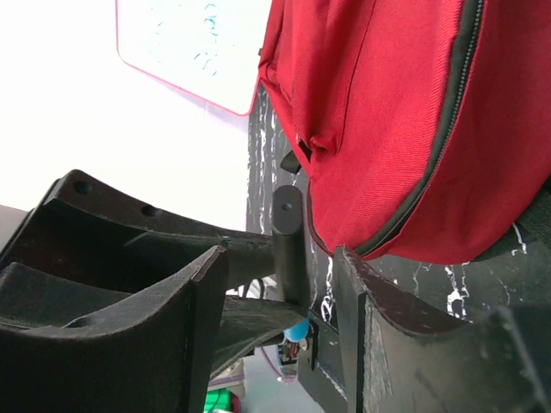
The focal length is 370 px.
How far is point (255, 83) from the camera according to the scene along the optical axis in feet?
2.224

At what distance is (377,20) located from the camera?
10.94 inches

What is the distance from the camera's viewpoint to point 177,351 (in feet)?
0.268

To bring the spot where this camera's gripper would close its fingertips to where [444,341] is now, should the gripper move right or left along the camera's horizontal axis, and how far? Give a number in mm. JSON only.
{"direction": "right", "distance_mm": 18}

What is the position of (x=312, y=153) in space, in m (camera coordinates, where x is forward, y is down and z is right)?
(0.409, -0.058, 0.042)

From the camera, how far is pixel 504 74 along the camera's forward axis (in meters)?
0.172

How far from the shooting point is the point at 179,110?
0.806 metres

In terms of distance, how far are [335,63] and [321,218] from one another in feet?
0.462

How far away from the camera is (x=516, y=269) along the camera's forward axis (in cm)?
24.3

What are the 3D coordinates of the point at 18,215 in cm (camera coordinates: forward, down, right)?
(18.3, 0.4, -12.1)

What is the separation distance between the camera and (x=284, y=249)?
0.450 ft

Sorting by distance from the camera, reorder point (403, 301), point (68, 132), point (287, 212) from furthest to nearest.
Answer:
point (68, 132)
point (287, 212)
point (403, 301)

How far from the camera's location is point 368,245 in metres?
0.244

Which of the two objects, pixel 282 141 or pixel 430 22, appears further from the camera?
pixel 282 141

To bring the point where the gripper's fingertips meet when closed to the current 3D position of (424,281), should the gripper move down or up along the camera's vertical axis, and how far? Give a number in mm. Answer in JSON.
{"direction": "down", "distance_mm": 48}

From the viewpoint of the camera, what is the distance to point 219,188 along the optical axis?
0.854 m

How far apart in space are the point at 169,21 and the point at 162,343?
717 millimetres

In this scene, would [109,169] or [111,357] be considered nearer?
[111,357]

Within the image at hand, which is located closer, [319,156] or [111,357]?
[111,357]

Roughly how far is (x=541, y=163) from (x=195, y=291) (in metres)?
0.200

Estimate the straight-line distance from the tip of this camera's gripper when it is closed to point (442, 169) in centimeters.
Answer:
9.3

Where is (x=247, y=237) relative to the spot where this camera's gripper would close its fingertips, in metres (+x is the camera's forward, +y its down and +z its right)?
(0.037, -0.004, -0.015)

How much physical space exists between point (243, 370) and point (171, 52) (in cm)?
70.9

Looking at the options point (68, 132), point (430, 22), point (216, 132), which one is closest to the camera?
point (430, 22)

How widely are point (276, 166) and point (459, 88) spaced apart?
503 millimetres

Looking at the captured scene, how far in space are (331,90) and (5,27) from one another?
661mm

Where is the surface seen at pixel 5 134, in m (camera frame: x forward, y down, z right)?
(0.709, -0.131, -0.492)
